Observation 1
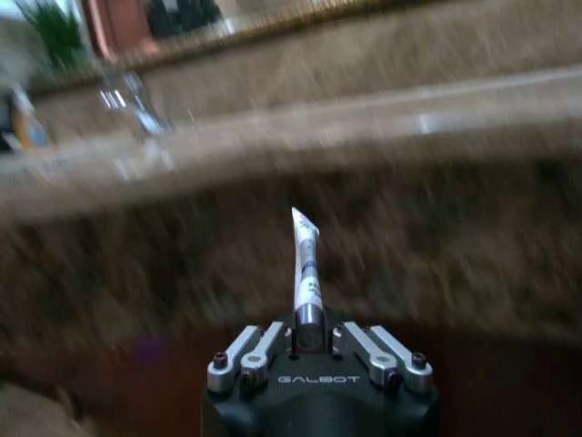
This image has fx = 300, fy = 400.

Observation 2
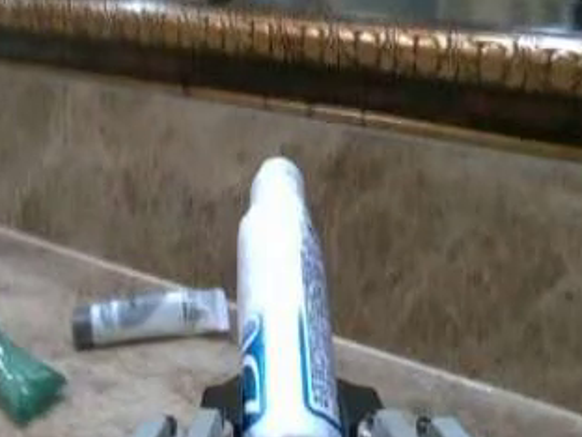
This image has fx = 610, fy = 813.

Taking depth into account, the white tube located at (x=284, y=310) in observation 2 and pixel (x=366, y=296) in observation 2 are 23.0 cm apart.
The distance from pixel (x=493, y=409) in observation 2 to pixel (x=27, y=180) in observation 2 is 44.1 cm.
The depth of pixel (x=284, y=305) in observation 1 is 44.3 cm.
